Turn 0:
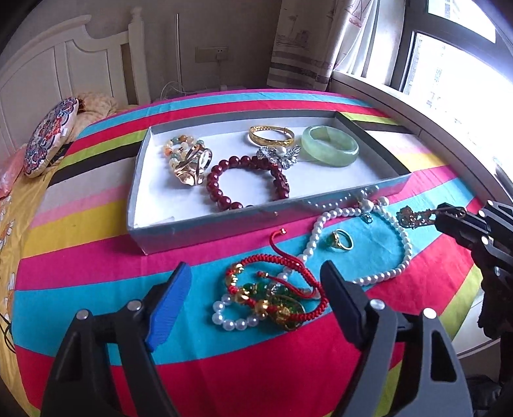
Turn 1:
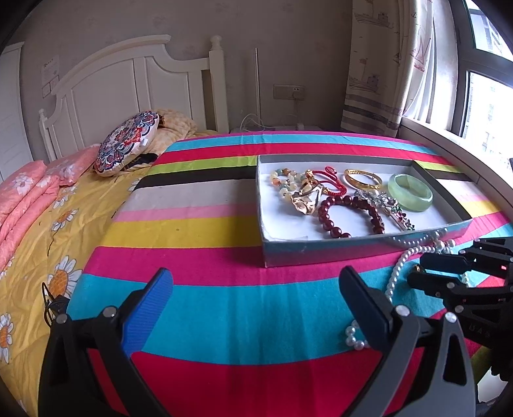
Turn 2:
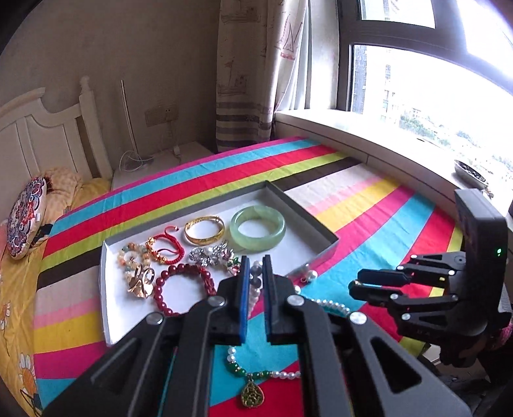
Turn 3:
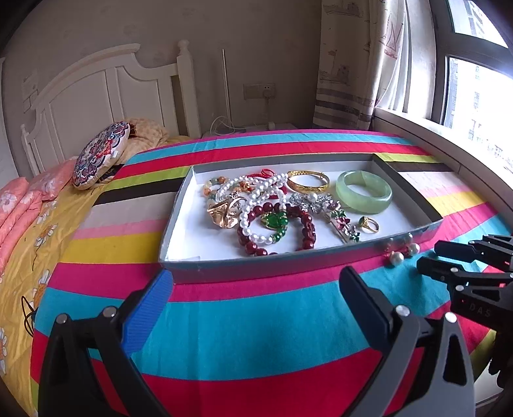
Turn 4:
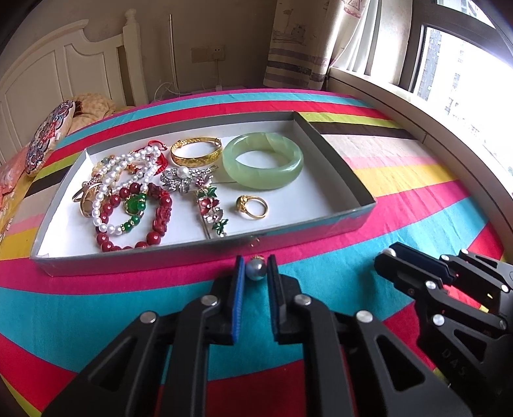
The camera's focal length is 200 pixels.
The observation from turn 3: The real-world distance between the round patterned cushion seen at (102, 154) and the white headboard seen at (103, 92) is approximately 21.4 inches.
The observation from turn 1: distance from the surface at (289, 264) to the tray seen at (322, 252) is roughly 1.2 inches
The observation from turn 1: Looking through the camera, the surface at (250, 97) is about 38.4 inches away.
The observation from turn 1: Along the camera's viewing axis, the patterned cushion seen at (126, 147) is 24.8 inches out.
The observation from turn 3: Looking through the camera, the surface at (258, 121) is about 41.7 inches away.
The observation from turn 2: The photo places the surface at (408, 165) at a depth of 14.6 inches.
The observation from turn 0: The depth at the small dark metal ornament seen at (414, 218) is 5.5 inches.
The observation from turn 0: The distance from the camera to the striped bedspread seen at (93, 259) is 4.9 inches.
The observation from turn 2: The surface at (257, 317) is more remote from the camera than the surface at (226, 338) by 5.0 inches.
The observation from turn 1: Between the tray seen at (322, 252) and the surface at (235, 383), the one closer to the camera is the surface at (235, 383).
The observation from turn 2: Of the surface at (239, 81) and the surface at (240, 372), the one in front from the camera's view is the surface at (240, 372).
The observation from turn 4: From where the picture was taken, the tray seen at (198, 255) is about 4.7 inches away.
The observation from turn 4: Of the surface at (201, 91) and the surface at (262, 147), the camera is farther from the surface at (201, 91).
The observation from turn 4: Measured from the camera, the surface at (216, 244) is 4.5 inches away.
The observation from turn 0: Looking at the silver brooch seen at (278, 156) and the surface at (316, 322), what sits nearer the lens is the surface at (316, 322).
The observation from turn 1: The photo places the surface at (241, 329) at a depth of 4.8 inches.
